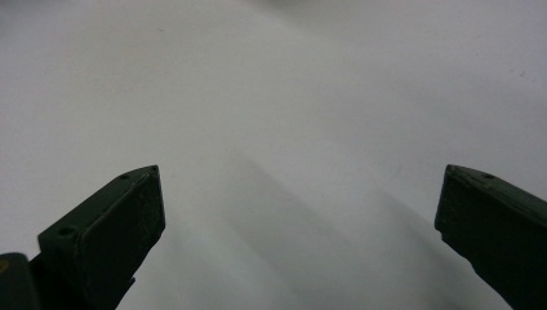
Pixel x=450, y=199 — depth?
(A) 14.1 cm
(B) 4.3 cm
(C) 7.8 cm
(C) 7.8 cm
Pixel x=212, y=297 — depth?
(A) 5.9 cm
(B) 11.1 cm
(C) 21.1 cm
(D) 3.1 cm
(B) 11.1 cm
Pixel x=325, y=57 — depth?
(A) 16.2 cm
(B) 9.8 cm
(A) 16.2 cm
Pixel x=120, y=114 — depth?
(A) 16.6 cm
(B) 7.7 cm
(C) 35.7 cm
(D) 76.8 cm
(A) 16.6 cm
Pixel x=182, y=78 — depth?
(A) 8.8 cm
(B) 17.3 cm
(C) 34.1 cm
(B) 17.3 cm
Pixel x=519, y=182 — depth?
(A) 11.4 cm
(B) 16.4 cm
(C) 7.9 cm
(A) 11.4 cm
